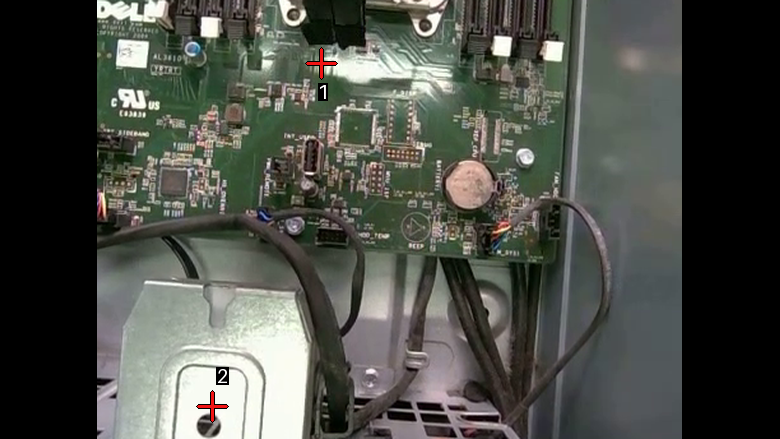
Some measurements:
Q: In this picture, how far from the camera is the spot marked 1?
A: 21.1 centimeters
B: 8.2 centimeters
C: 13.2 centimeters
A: A: 21.1 centimeters
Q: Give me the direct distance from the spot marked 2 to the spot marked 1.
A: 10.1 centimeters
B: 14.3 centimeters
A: B: 14.3 centimeters
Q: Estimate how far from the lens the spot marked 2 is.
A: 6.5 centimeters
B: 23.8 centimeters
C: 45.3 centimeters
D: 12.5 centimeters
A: D: 12.5 centimeters
